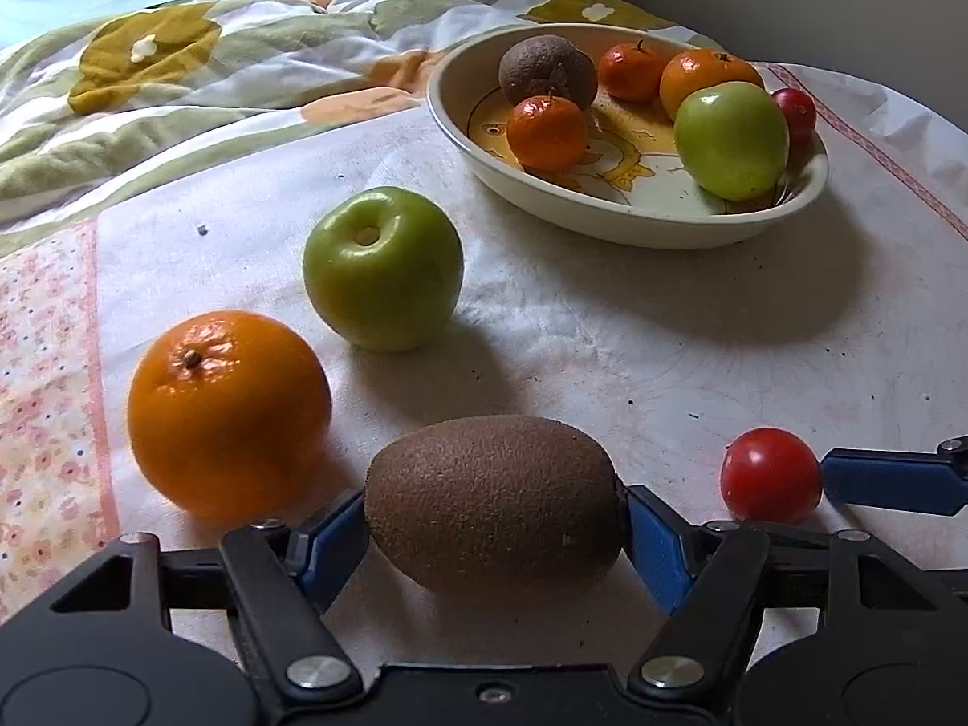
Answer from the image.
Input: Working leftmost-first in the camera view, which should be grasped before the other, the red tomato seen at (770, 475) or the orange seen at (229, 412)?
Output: the orange
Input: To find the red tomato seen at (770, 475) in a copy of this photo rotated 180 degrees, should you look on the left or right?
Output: left
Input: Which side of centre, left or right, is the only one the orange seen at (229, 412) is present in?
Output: left
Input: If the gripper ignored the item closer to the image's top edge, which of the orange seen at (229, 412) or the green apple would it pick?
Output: the orange
